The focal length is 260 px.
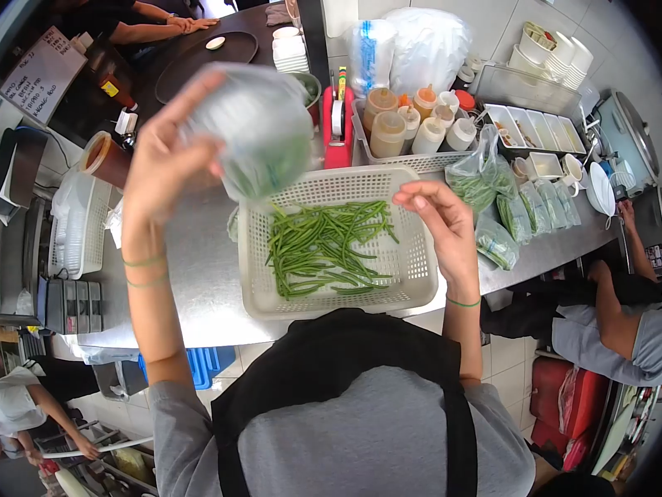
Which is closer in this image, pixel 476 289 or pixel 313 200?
pixel 476 289

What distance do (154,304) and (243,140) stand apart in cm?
19.6

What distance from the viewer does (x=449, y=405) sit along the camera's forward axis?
17.6cm

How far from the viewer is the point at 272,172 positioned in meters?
0.271

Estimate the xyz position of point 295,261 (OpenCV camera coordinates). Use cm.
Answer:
(-7.4, 2.7, 53.1)

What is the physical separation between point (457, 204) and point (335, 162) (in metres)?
0.336

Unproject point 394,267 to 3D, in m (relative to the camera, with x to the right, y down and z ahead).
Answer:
(0.134, 0.039, 0.528)

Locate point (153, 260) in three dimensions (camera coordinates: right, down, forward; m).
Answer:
(-0.169, 0.011, 0.201)

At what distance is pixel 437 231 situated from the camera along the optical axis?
0.827ft

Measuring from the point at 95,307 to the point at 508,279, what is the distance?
119.9 centimetres

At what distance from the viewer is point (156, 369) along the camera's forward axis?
243 mm

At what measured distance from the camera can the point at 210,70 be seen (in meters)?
0.158

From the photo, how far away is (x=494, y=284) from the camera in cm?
52.1

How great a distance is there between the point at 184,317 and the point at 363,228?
0.479 m

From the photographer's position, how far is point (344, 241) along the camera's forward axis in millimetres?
531

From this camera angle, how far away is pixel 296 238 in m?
0.524

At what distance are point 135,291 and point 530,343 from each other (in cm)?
209.9

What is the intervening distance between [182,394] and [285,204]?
41.8cm

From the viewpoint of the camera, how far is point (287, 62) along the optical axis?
0.498 metres
